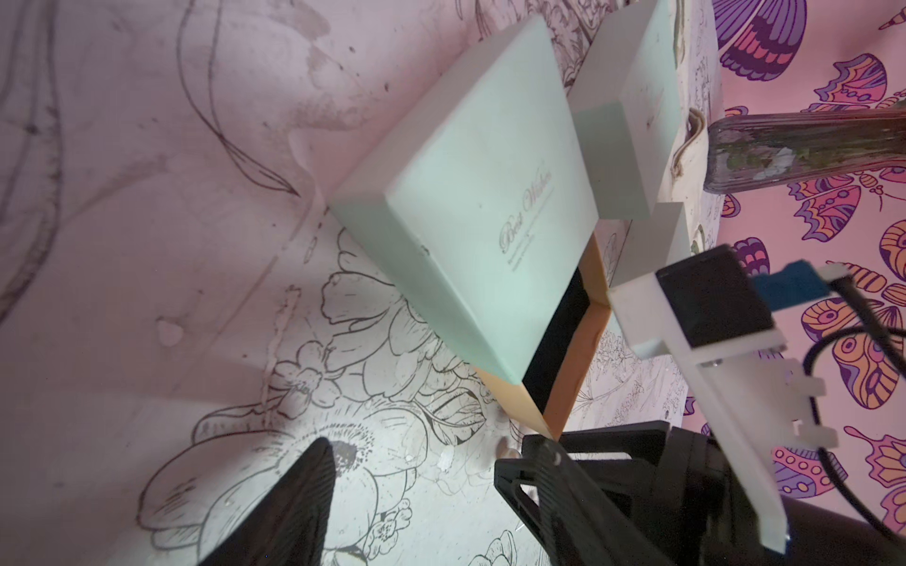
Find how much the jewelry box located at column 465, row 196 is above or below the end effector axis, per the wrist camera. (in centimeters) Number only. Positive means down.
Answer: -6.5
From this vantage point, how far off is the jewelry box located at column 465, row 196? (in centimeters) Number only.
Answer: 9.6
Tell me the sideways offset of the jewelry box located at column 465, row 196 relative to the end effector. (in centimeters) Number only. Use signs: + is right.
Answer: +0.8
